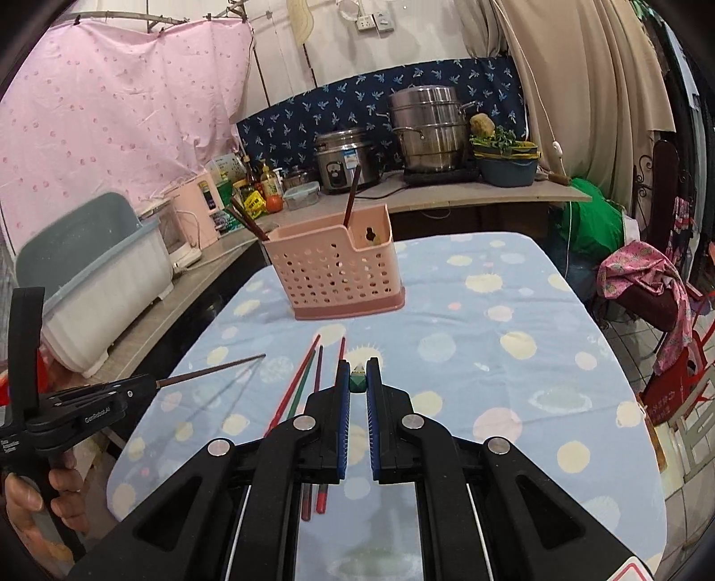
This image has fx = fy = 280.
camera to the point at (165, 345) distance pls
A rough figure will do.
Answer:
28 in
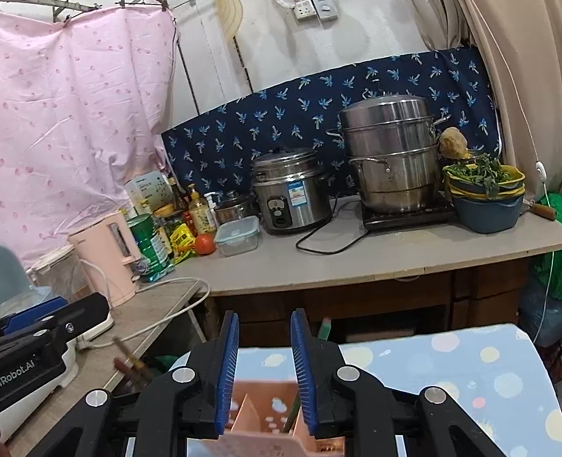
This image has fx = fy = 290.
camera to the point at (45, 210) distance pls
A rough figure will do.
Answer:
26 in
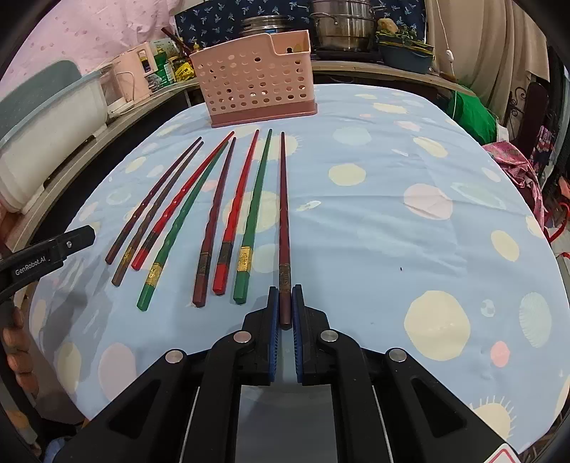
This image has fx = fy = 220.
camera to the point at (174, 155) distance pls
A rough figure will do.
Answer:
11 in
